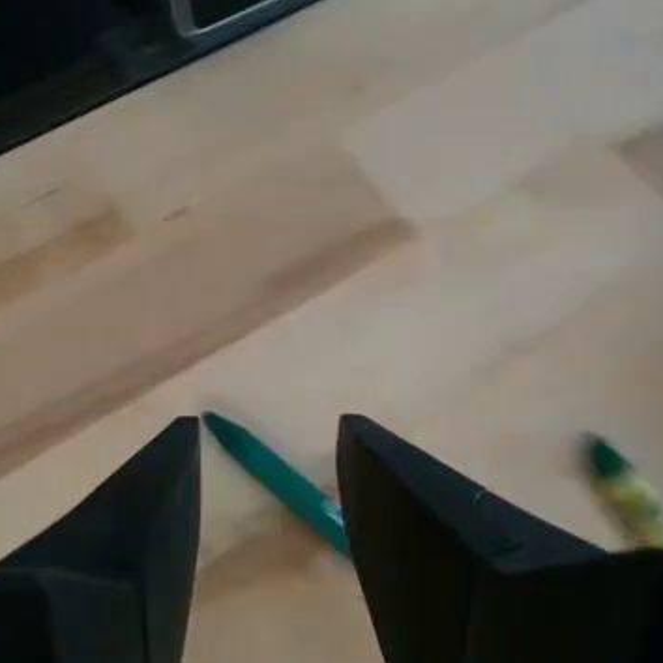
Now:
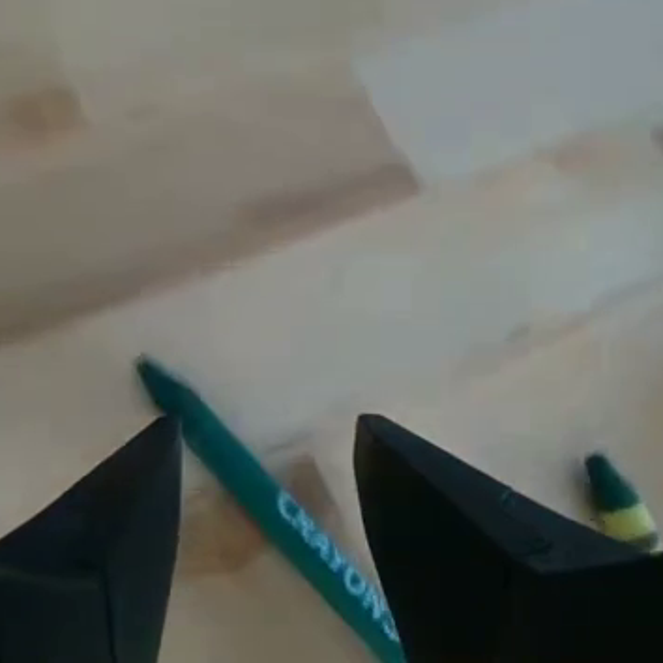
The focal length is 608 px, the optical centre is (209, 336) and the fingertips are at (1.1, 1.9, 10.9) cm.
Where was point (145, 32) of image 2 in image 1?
[169, 147]
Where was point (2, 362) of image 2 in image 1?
[97, 432]
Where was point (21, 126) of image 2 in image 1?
[86, 244]
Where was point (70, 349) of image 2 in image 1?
[149, 412]
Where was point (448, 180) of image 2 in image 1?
[436, 223]
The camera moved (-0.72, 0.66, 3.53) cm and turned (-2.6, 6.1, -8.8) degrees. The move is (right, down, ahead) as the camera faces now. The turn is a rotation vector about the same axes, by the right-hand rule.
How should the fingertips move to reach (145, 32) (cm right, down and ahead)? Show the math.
In image 1: (169, 147)
Lens distortion: small
Corrected for the turn = (169, 147) rotated by (2.6, -6.1, 8.8) degrees = (135, 105)
Disparity in y = 105 - 32 = 73 px
Pixels from centre = 105 - 336 = -231 px
Depth = (focal length * move down - pixels from centre * move ahead) / disparity = (608 * 0.66 - (-231) * 3.53) / 73 = (401.28 - (-815.43)) / 73 = 1216.71 / 73 = 16.7 cm
Right of the camera = (x - centre x) * depth / focal length = (145 - 209) * 16.7 / 608 = -1.8 cm
Down from the camera = (y - centre y) * depth / focal length = (32 - 336) * 16.7 / 608 = -8.3 cm
From the fingertips = (right, down, depth) - fingertips = (-1.8, -8.3, 16.7) - (1.1, 1.9, 10.9) = (-2.9, -10.2, 5.8) cm
Would the fingertips close on that exact spot? no
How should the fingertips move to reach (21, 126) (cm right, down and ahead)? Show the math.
In image 1: (86, 244)
Lens distortion: small
Corrected for the turn = (86, 244) rotated by (2.6, -6.1, 8.8) degrees = (34, 189)
Disparity in y = 189 - 126 = 63 px
Pixels from centre = 189 - 336 = -147 px
Depth = (focal length * move down - pixels from centre * move ahead) / disparity = (608 * 0.66 - (-147) * 3.53) / 63 = (401.28 - (-518.91)) / 63 = 920.19 / 63 = 14.6 cm
Right of the camera = (x - centre x) * depth / focal length = (21 - 209) * 14.6 / 608 = -4.5 cm
Down from the camera = (y - centre y) * depth / focal length = (126 - 336) * 14.6 / 608 = -5.0 cm
From the fingertips = (right, down, depth) - fingertips = (-4.5, -5.0, 14.6) - (1.1, 1.9, 10.9) = (-5.6, -6.9, 3.7) cm
Would the fingertips close on that exact spot? no
